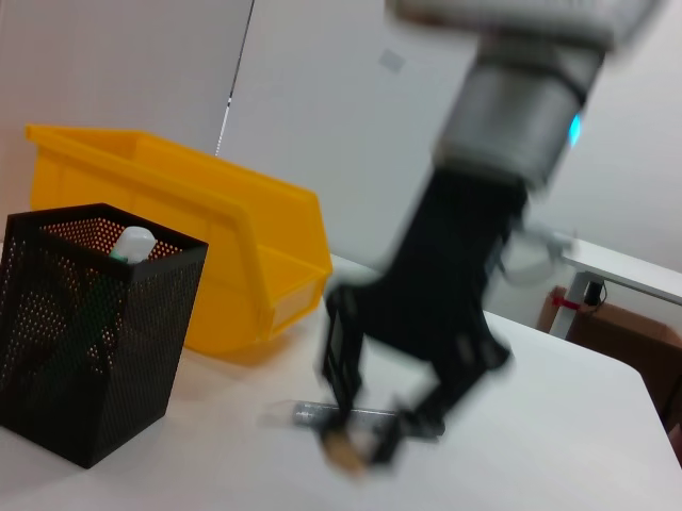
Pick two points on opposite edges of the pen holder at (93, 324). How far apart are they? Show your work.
True size ~ 13.3 cm
Edge pixels: (54, 451), (113, 207)
Apparent size = sqrt((113 - 54)**2 + (451 - 207)**2) = 251 px
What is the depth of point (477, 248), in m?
0.28
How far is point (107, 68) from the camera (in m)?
0.61
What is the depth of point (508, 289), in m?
2.67
